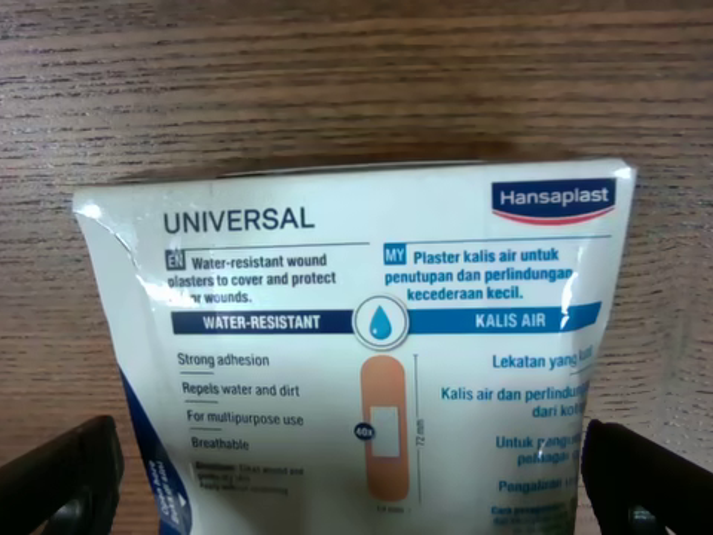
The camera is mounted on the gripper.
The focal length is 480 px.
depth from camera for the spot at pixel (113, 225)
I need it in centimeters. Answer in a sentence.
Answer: From where the picture was taken, the spot at pixel (113, 225) is about 7.0 centimeters away.
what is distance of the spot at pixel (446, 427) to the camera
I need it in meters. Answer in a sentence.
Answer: From where the picture was taken, the spot at pixel (446, 427) is about 0.072 meters away.
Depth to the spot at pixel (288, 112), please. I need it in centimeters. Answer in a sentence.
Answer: Seen from the camera, the spot at pixel (288, 112) lies at a depth of 10.4 centimeters.
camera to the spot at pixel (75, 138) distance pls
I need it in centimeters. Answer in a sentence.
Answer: From where the picture was taken, the spot at pixel (75, 138) is about 10.9 centimeters away.
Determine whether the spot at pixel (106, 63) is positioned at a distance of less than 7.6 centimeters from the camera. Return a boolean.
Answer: False
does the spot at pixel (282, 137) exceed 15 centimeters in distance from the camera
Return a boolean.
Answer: False
